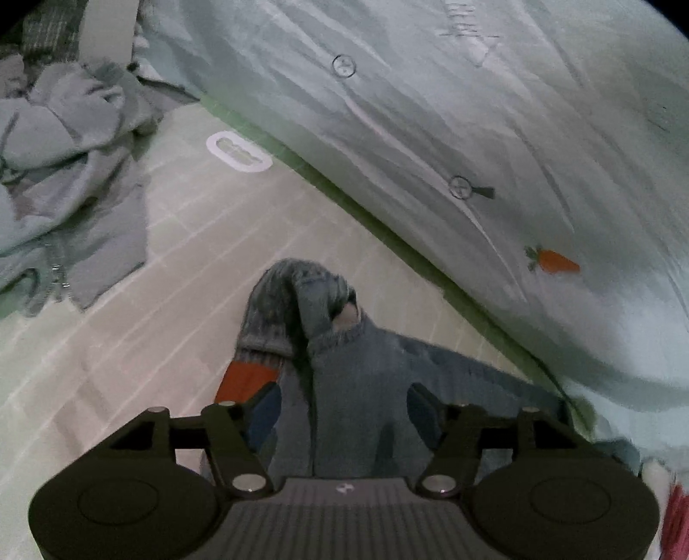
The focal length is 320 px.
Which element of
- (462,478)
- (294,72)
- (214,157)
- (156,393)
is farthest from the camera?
(214,157)

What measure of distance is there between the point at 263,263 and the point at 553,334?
35.8 centimetres

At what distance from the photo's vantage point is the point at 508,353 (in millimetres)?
413

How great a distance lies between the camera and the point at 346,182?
14.49 inches

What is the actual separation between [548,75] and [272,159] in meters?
0.346

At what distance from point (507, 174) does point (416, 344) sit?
0.681 feet

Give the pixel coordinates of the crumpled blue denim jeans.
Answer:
(345, 371)

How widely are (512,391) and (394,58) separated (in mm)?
417

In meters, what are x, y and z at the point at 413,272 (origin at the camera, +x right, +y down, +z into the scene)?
(0.088, -0.050, 0.393)

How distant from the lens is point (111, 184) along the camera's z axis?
9.41 inches

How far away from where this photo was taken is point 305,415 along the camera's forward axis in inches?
8.35

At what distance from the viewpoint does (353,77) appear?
0.279 meters

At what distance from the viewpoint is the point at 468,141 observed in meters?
0.280

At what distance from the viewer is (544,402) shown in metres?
0.391

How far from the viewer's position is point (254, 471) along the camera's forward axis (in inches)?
2.53

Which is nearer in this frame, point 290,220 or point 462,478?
point 462,478

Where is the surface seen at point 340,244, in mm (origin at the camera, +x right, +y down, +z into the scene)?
(-3, -78, 360)

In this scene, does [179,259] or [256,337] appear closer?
[256,337]
